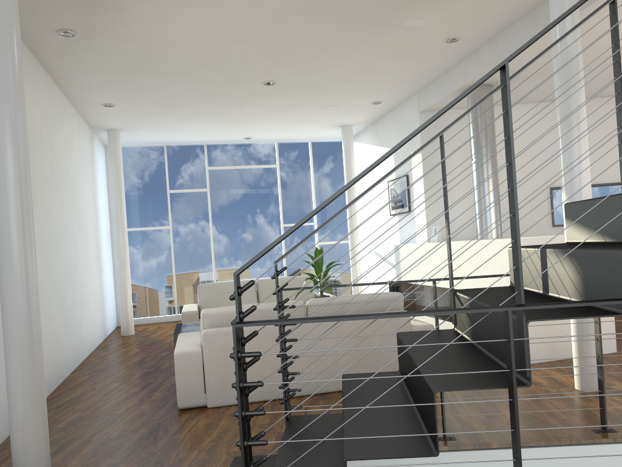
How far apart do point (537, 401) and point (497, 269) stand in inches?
47.7

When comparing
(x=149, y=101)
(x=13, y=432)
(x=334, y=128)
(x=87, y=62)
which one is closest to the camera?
(x=13, y=432)

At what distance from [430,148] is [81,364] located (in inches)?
155

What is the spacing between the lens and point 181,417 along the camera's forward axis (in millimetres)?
2966

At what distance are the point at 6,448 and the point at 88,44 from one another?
265cm

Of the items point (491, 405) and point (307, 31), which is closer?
point (491, 405)

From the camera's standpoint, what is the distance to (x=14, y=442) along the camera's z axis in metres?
2.28

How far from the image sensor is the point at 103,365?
4571 mm

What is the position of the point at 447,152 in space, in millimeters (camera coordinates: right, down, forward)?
(1422, -988, 5590)

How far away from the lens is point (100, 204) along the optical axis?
6487mm

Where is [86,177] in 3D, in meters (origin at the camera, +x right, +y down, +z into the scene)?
(-2.37, -0.73, 5.67)

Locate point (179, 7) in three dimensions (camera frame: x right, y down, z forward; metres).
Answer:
(-0.81, -1.47, 3.30)

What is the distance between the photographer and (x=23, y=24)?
3.39 metres

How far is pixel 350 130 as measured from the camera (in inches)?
272

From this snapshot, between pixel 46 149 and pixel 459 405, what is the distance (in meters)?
3.42

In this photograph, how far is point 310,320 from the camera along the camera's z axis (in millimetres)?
1342

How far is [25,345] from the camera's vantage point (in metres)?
2.29

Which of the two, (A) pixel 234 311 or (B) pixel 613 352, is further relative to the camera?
(B) pixel 613 352

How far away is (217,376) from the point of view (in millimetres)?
3106

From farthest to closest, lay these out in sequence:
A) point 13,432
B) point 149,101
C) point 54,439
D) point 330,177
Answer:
point 330,177
point 149,101
point 54,439
point 13,432

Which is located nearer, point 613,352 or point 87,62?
point 613,352

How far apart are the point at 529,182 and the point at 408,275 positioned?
1.60 m

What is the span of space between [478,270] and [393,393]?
7.66 ft
